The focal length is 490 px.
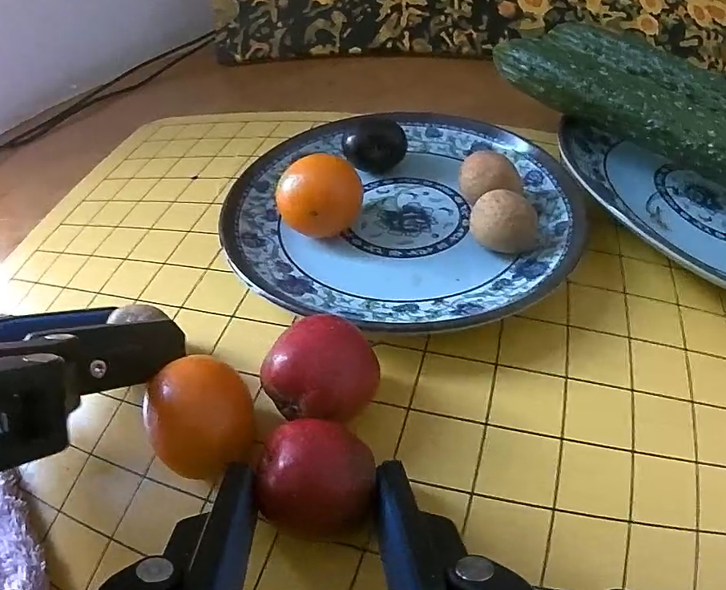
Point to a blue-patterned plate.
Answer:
[397, 303]

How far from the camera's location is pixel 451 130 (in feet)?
0.79

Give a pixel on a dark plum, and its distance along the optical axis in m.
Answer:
[374, 145], 0.214 m

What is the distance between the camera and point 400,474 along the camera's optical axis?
0.348ft

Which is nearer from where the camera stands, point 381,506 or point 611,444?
point 381,506

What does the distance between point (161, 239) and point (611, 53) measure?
0.867ft

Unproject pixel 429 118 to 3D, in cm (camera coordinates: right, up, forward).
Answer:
(3.5, 9.3, 24.6)

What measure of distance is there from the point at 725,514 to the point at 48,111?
615 millimetres

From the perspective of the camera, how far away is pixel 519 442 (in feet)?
0.44

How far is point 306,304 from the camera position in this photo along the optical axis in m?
0.16

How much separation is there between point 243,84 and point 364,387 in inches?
12.59

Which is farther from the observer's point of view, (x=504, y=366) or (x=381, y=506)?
(x=504, y=366)

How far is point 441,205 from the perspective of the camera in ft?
0.68

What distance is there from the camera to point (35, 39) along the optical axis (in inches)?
15.22

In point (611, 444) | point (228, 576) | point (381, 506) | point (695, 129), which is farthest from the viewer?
point (695, 129)

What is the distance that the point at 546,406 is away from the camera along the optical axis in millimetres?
141

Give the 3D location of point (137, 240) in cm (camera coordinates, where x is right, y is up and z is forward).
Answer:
(-10.8, 2.8, 22.0)

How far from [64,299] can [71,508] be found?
107mm

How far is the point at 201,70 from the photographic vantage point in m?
0.41
